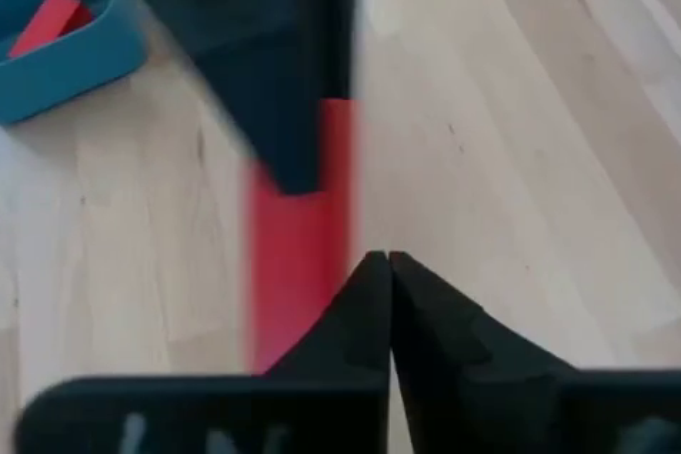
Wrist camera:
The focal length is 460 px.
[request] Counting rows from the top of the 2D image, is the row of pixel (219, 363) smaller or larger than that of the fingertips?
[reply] The row number is larger for pixel (219, 363).
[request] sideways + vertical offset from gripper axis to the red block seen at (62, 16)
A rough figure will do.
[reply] The gripper should go 21cm to the left and 6cm up.
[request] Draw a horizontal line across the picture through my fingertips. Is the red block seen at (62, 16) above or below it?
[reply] The red block seen at (62, 16) appears above the fingertips in the picture.
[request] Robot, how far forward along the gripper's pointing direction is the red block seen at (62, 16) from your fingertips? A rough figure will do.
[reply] 26cm.
